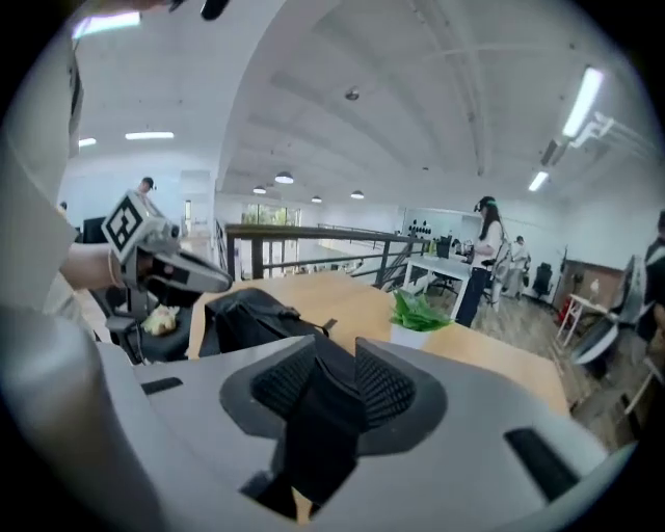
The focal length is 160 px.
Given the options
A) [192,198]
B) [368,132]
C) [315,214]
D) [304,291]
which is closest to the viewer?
[304,291]

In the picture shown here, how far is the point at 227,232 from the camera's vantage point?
689 millimetres

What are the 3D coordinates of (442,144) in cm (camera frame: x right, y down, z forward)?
(288.7, -316.0, 309.5)

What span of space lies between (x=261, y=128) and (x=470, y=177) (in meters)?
6.618

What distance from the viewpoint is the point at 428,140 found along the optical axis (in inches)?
122.75

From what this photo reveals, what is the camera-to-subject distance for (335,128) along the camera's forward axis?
336.9 centimetres

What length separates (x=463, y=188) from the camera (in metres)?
4.205

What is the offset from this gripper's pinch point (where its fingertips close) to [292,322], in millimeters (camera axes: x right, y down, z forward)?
(-72, 61, 179)

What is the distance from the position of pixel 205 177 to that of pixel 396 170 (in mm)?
6656

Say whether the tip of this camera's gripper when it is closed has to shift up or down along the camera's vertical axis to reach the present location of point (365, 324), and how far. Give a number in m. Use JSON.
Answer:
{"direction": "down", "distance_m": 0.150}

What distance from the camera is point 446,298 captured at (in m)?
2.545

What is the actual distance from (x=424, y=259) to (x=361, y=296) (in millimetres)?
1952

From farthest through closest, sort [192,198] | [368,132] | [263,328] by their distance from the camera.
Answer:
[192,198] → [368,132] → [263,328]

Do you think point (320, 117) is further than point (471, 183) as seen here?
No

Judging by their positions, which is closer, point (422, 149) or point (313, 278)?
point (313, 278)

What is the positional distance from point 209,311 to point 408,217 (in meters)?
6.802

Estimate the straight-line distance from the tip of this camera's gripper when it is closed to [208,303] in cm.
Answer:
29.5

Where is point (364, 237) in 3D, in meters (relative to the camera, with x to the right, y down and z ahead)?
(0.283, -0.242, 1.436)

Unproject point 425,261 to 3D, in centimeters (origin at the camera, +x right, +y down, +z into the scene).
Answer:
(131.2, -2.9, 206.4)

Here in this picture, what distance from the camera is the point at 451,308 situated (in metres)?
2.188

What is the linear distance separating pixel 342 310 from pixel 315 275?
37.7cm

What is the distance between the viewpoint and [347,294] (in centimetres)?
71.0

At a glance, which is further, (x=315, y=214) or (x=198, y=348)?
(x=315, y=214)

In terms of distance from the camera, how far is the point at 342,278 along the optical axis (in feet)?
2.968

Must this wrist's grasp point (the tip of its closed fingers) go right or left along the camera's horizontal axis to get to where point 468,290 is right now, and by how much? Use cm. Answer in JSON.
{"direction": "right", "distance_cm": 152.0}

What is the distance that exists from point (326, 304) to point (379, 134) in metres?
4.742

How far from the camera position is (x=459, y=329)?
46.3 centimetres
